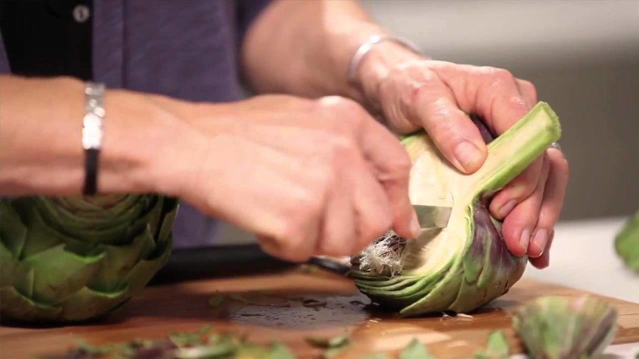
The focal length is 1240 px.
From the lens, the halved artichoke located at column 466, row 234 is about 0.650 m away.
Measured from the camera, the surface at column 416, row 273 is 0.659 m away.
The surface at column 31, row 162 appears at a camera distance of 0.572 m.
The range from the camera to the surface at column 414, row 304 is 0.654 m.
